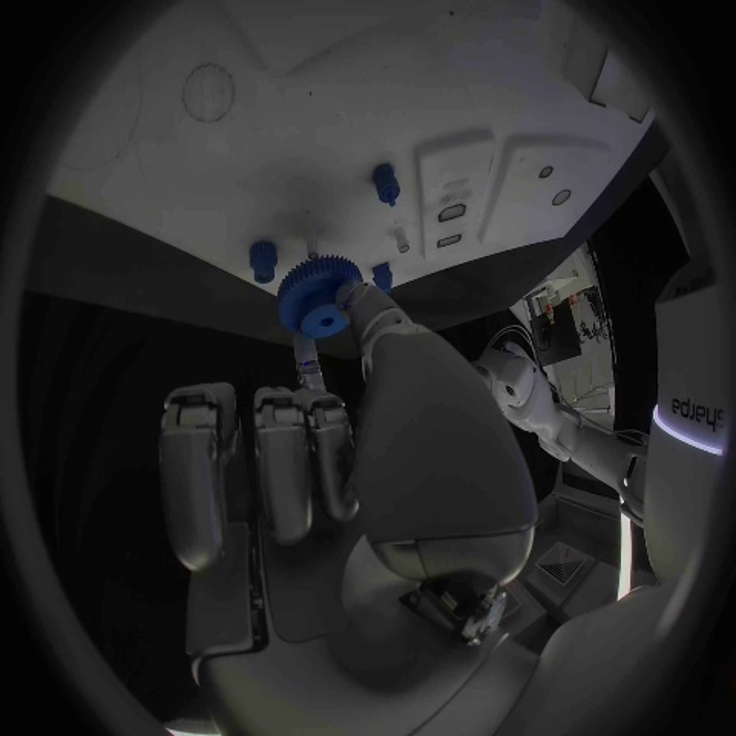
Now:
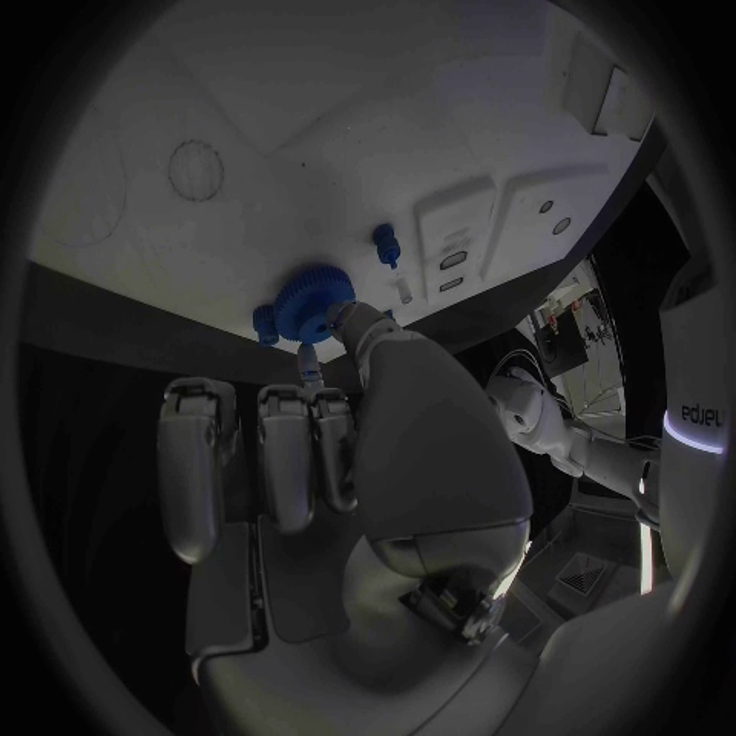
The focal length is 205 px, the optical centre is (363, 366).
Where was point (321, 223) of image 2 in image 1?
[323, 155]
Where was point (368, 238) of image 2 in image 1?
[369, 176]
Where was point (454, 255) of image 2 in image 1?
[453, 207]
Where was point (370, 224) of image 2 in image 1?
[371, 162]
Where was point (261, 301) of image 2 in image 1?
[259, 236]
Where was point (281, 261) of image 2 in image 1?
[282, 192]
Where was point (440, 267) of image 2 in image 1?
[439, 219]
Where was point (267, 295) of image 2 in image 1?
[266, 230]
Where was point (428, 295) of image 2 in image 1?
[426, 249]
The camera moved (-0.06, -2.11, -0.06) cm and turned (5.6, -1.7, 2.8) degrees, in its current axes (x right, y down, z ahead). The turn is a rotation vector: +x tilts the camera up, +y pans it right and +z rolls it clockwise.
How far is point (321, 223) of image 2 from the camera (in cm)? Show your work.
Match in image 1: (323, 155)
Lens distortion: too large to triangulate
Depth by eye: about 9.9 cm
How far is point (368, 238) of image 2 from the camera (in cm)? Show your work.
Match in image 1: (369, 176)
Lens distortion: too large to triangulate
Depth by eye: about 11.9 cm
